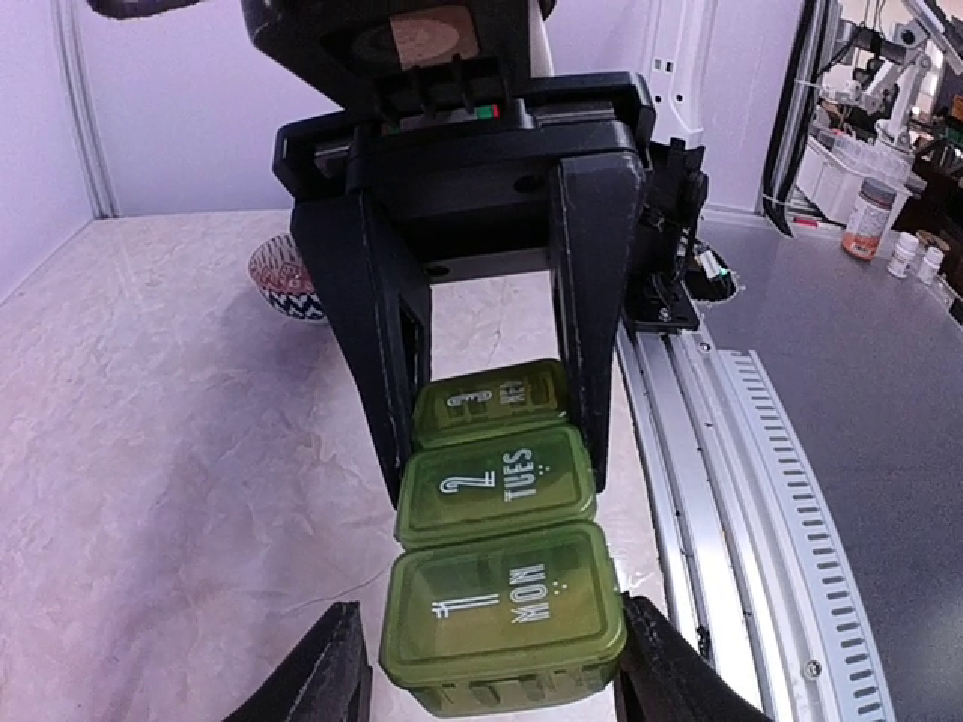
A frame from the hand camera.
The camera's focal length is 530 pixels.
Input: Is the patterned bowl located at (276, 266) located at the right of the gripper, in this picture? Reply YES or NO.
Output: NO
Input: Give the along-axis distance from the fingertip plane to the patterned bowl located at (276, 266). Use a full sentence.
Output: The remaining forward travel before the fingers are even with the patterned bowl located at (276, 266) is 37.1 cm.
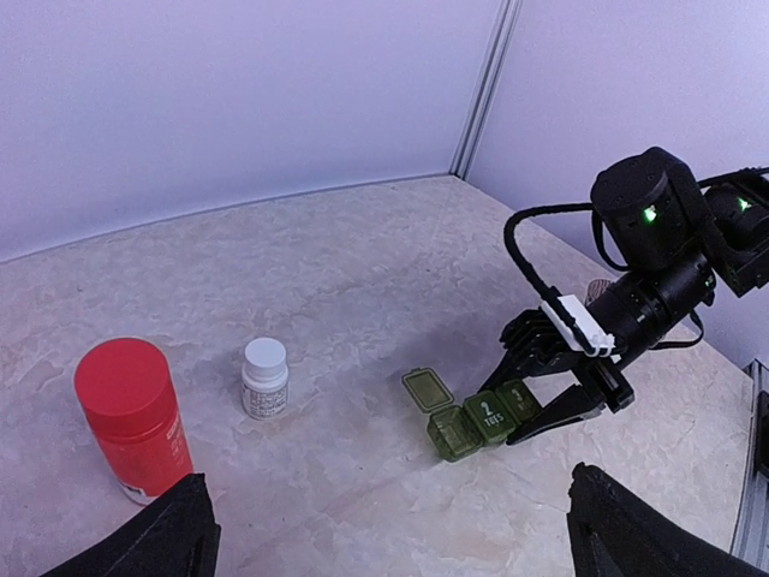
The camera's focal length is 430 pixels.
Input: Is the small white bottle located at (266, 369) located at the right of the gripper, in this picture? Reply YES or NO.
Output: NO
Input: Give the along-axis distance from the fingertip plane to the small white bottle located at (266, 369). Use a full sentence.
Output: The remaining forward travel before the fingers are even with the small white bottle located at (266, 369) is 15.8 cm.
